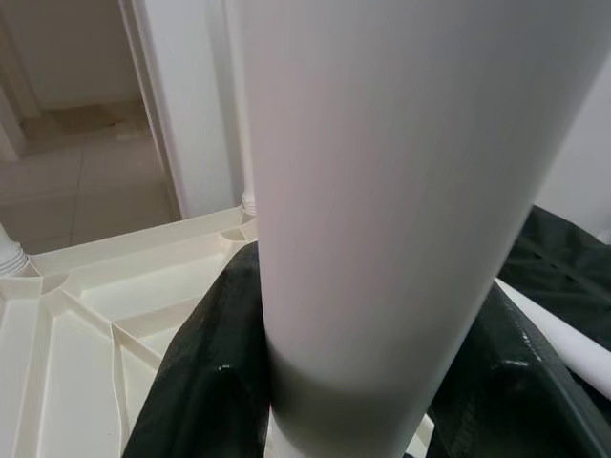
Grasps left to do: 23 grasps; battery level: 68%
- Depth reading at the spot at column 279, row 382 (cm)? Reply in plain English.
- It's 6.4cm away.
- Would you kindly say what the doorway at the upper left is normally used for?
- It is normally used for walking from one room or area to another.
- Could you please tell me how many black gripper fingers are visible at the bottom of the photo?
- Two gripper fingers
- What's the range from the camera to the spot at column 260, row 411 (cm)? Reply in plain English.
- Close to 6.1cm.
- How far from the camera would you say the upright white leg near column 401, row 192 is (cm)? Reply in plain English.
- Close to 4.9cm.
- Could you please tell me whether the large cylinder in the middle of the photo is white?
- Yes, the large cylinder in the middle is white.
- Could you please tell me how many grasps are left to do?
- 23 grasps
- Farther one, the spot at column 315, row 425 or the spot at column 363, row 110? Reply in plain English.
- My answer is the spot at column 315, row 425.
